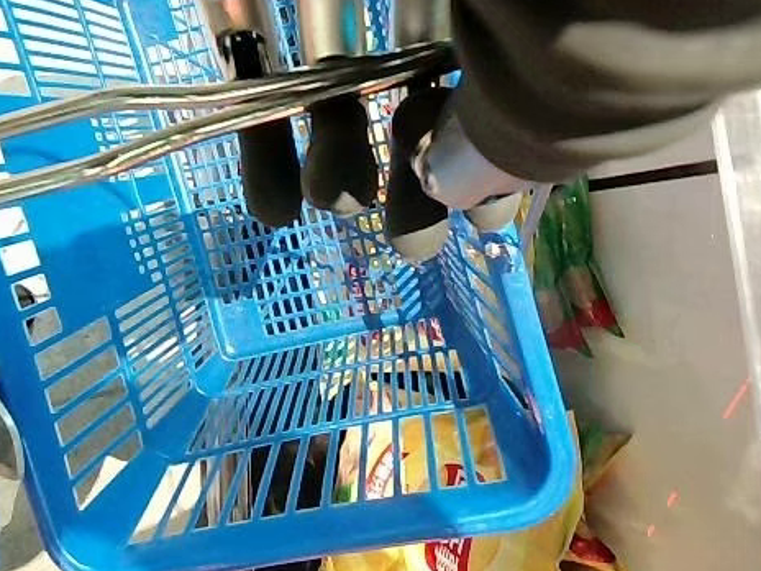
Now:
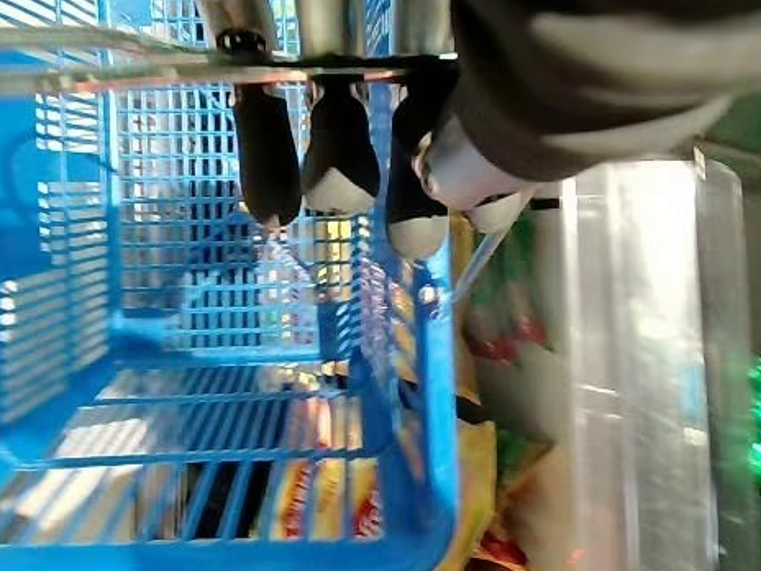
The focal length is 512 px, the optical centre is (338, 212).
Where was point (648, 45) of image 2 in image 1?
on the gripper
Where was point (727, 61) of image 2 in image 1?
on the gripper
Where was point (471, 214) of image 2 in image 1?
on the gripper
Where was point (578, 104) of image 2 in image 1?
on the gripper
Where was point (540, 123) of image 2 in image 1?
on the gripper
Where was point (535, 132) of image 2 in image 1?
on the gripper
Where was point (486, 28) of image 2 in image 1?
on the gripper
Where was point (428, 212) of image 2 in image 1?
on the gripper
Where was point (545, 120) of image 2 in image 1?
on the gripper
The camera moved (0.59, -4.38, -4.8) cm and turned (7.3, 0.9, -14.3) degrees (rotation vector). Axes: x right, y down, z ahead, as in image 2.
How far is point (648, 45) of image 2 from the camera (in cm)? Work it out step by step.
Match in image 1: it moves with the camera, so can't triangulate
Estimated depth ≈ 5.4 cm
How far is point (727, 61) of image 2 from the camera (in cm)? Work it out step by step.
Match in image 1: it moves with the camera, so can't triangulate
Estimated depth ≈ 5.5 cm
